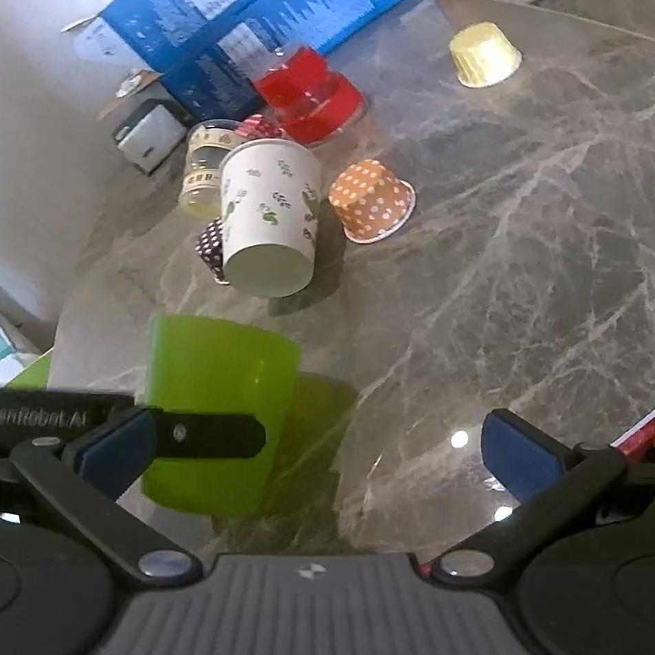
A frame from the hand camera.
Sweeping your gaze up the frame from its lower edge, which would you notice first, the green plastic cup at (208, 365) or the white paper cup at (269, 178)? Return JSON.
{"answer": "the green plastic cup"}
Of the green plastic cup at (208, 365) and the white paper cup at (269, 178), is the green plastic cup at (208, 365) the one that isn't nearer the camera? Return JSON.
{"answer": "no"}
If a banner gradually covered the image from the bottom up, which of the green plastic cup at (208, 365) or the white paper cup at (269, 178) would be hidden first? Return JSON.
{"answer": "the green plastic cup"}
